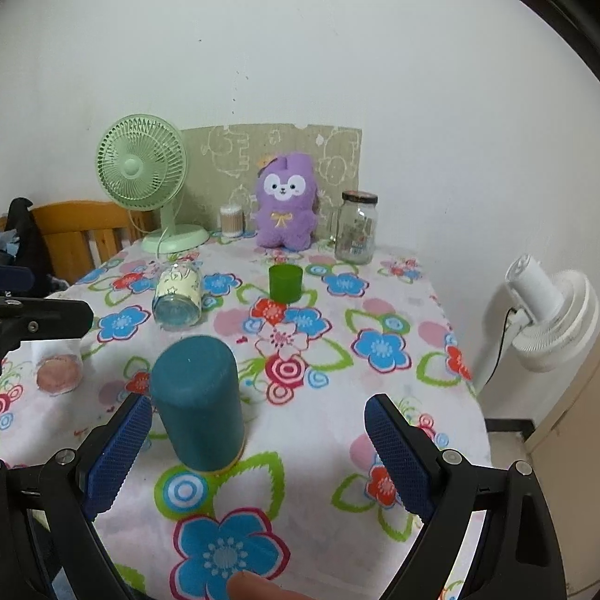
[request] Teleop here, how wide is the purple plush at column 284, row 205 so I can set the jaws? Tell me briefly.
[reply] Width-wise, the purple plush at column 284, row 205 comes in at 13.5 centimetres.
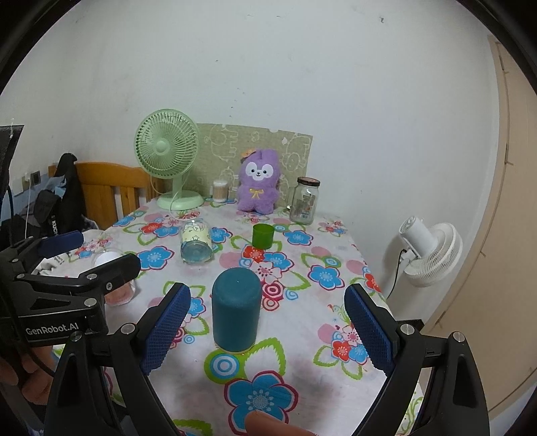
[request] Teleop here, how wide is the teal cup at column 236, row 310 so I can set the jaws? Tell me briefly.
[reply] Width-wise, the teal cup at column 236, row 310 comes in at 5.3 centimetres.
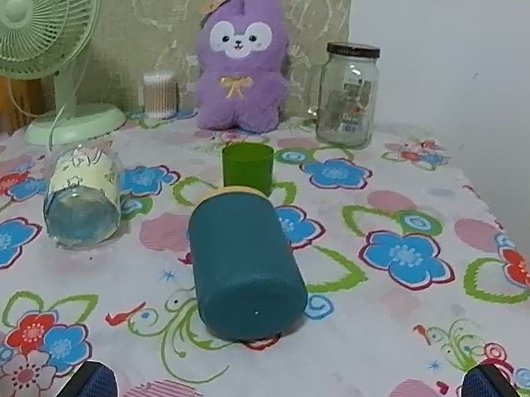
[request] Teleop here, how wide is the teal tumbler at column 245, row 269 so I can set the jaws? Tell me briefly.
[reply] Width-wise, the teal tumbler at column 245, row 269 comes in at 6.1 centimetres.
